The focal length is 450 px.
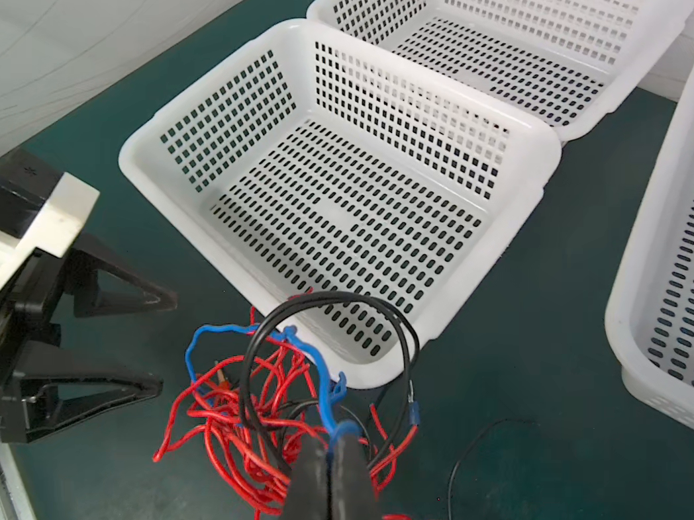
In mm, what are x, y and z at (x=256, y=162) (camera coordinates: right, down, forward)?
(-111, -114, 535)

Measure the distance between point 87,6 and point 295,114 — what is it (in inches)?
14.35

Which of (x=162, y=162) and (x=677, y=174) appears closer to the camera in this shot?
(x=677, y=174)

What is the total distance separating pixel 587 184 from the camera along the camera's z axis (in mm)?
473

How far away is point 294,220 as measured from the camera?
48.6 centimetres

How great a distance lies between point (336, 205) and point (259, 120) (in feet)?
0.473

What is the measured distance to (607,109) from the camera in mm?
384

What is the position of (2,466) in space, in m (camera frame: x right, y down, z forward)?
(-0.307, 0.169, 0.405)

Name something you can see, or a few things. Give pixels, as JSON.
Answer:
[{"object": "blue cable", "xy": [325, 390]}]

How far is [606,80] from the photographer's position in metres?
0.530

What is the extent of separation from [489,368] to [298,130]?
1.111 ft

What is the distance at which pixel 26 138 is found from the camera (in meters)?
0.645

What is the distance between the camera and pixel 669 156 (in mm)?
349

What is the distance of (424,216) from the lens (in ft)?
1.529

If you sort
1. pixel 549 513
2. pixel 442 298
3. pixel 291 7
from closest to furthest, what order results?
pixel 442 298
pixel 549 513
pixel 291 7

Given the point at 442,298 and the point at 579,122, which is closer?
the point at 442,298

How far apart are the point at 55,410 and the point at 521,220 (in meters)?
0.331

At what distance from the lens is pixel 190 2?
70.6 cm
